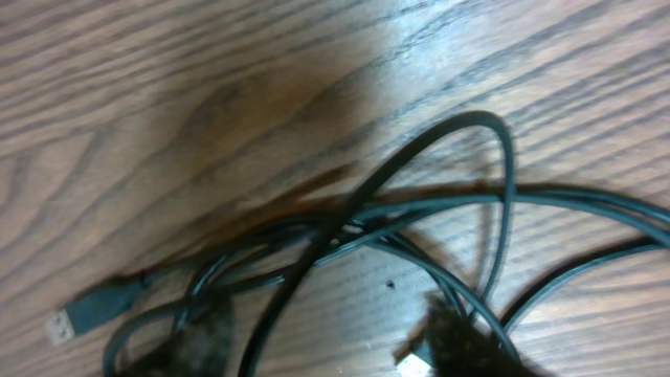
Q1. How far into the scene is the point at 446,352, counting from the camera? Use a full sentence.
A1. From the lens, the point at 446,352 is about 7.3 centimeters away.

Q2. Distance of the point at 328,139 from the lens? Use a full sentence.
A2. From where the picture was taken, the point at 328,139 is about 12.3 centimeters away.

Q3. 8 centimeters: is the point at 441,160 farther than that from the camera? Yes or no?
A3. Yes.

Q4. How far would I have to move to get from the point at 128,114 to the point at 352,118 in a straight line? Use a full sentence.
A4. The distance separating the point at 128,114 and the point at 352,118 is roughly 8.0 centimeters.

Q5. Taking depth into account, what's the distance between the point at 616,174 and the point at 379,85? Use a full sentence.
A5. The vector from the point at 616,174 to the point at 379,85 has a length of 9.5 centimeters.

